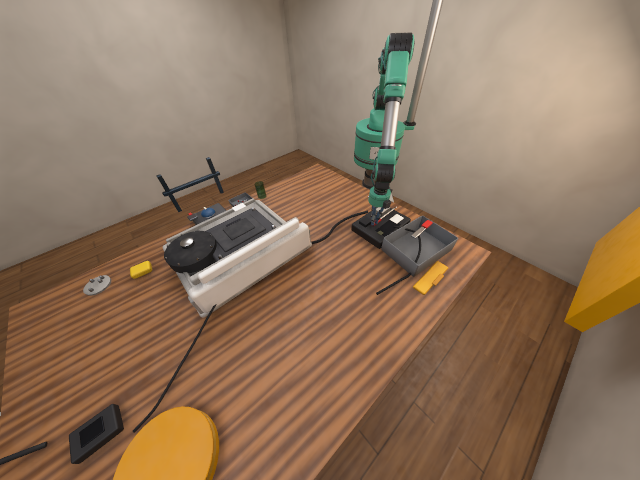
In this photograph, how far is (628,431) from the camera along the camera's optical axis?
86.9cm

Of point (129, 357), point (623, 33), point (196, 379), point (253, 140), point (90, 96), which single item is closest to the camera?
point (196, 379)

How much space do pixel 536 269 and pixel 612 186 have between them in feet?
2.591

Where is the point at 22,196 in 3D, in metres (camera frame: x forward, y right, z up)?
(2.004, -2.601, 0.380)

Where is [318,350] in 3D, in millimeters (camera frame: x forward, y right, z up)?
(876, -6, -422)

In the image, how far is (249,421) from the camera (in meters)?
0.733

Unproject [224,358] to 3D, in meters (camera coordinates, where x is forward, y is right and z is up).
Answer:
(0.868, -0.362, -0.449)

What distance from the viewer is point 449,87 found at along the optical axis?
179.8 cm

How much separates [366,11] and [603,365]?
294.1 centimetres

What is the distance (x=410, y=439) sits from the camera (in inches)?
48.39

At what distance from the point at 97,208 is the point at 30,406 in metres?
2.282

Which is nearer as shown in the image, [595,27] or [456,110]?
[595,27]

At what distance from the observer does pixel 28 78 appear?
1.719 meters

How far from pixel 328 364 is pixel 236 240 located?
725 millimetres

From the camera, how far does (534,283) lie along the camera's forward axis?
1.862 meters

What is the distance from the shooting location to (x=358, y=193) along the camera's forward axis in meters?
1.584

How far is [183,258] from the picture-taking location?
1.063 m

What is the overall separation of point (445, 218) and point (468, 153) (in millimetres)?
687

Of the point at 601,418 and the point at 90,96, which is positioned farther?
the point at 90,96

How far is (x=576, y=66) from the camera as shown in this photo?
1.302 m

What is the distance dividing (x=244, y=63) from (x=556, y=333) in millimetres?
3782

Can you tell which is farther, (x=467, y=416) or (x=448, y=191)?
(x=448, y=191)

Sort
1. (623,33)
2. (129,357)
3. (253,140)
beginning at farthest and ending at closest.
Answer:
1. (253,140)
2. (623,33)
3. (129,357)
